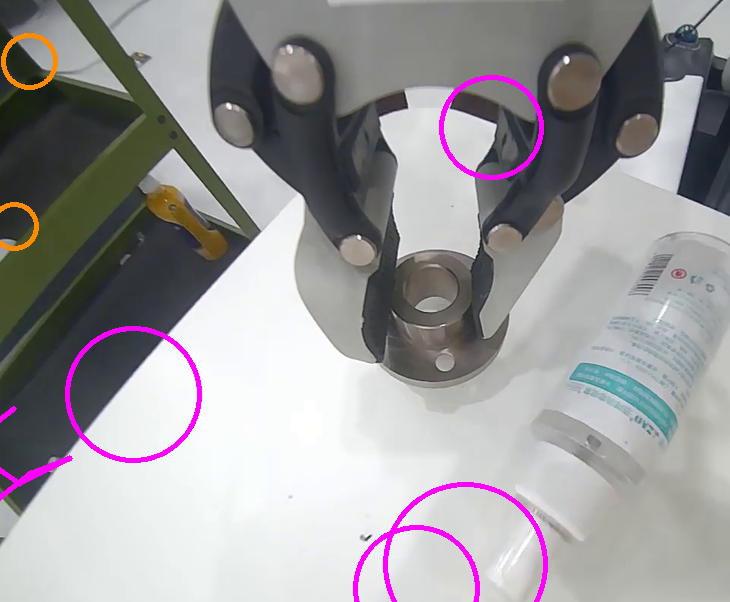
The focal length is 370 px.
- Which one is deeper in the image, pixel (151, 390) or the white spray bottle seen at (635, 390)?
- I think pixel (151, 390).
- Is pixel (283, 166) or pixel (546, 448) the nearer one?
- Closer: pixel (283, 166)
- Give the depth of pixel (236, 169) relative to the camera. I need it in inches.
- I'd estimate 47.3 inches.
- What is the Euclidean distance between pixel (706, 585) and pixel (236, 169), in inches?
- I get 51.7 inches.
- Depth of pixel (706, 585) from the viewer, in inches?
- 3.6 inches.
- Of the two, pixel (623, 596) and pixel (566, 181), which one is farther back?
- Looks like pixel (623, 596).
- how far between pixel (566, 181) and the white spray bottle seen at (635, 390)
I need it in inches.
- Approximately 2.8 inches.
